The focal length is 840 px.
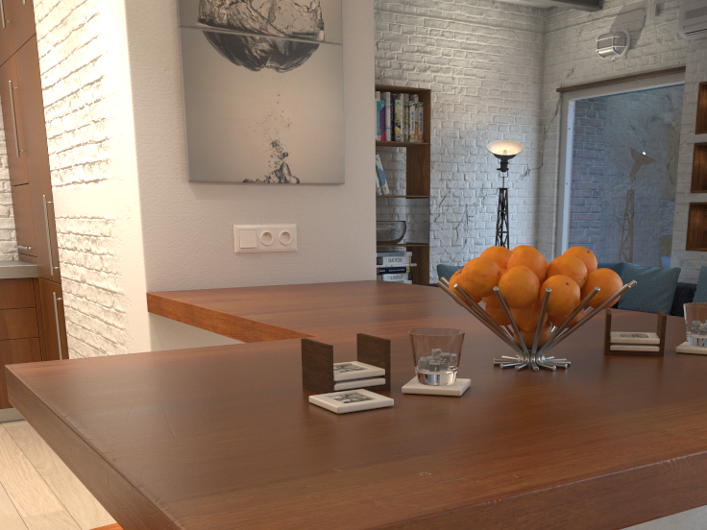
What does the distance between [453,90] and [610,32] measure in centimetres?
140

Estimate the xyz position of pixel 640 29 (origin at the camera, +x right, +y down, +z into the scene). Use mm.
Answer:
(2392, -1927, 7378)

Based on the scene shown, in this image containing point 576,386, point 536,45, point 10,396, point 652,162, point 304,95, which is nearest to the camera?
point 576,386

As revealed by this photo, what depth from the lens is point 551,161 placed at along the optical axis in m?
8.30

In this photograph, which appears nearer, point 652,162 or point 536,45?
point 652,162

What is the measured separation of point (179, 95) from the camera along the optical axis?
321 cm

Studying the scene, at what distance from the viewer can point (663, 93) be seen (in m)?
7.28

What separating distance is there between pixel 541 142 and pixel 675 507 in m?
7.75

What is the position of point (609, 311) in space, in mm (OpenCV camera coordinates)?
(527, 94, 1720)

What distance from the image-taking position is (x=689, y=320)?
1687mm

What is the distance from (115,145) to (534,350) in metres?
2.27

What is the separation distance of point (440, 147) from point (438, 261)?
39.8 inches

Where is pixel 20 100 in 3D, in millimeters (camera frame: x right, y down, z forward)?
(-1812, -871, 4913)

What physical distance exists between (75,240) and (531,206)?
17.5 feet

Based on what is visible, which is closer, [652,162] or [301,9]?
[301,9]

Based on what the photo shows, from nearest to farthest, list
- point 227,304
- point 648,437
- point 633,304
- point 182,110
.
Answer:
point 648,437, point 227,304, point 182,110, point 633,304

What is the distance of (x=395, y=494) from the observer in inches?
32.8

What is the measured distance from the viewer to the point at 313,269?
351 cm

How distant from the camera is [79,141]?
12.6 ft

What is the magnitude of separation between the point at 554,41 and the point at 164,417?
7.72 m

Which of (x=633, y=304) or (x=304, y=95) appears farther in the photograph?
(x=633, y=304)

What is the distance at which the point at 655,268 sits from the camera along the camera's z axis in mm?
6607

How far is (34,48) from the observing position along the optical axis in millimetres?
4467
